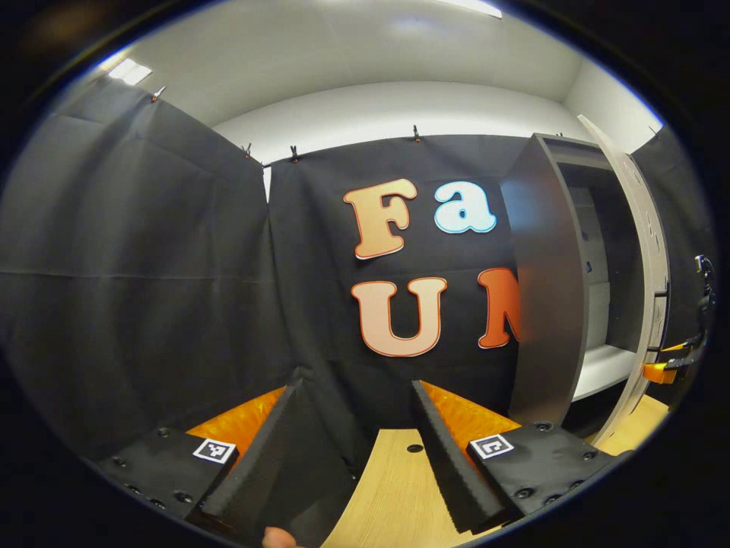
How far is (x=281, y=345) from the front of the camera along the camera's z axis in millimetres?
819

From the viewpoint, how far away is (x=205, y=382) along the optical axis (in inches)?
18.09

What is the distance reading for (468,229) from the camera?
79.7 centimetres

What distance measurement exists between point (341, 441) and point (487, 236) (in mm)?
1138

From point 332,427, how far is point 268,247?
90.4 centimetres

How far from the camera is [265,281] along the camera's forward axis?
2.745 ft

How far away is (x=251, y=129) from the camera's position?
1436 millimetres

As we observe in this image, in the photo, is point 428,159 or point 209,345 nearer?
point 209,345

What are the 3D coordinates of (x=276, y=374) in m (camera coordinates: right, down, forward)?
(-0.304, 0.399, 0.738)

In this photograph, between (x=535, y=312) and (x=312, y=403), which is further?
(x=312, y=403)

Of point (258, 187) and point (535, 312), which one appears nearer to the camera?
point (535, 312)

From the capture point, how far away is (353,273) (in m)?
0.896

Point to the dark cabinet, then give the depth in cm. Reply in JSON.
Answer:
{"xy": [544, 290], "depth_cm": 45.7}

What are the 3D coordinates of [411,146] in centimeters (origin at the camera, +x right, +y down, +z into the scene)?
(20.5, -61.7, 89.6)

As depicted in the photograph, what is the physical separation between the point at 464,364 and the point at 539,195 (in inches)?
26.01

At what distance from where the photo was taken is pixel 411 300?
829 mm

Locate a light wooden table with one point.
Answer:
(398, 486)

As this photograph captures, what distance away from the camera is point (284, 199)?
96.4 centimetres

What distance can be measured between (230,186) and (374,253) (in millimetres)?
597
